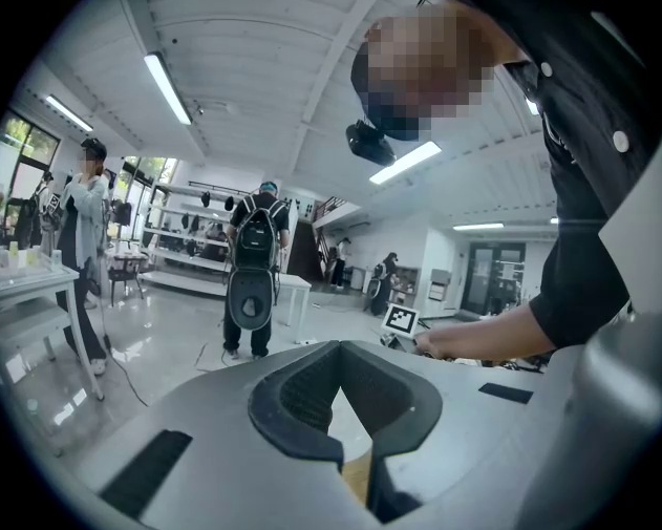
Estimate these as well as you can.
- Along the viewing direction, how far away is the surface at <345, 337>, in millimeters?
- 2159 mm
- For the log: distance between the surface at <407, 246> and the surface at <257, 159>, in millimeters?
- 4025 mm
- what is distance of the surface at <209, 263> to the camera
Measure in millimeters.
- 2414 mm
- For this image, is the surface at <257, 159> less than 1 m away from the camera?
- no
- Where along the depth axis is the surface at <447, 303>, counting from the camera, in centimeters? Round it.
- 400 cm
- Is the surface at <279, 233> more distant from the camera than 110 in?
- no
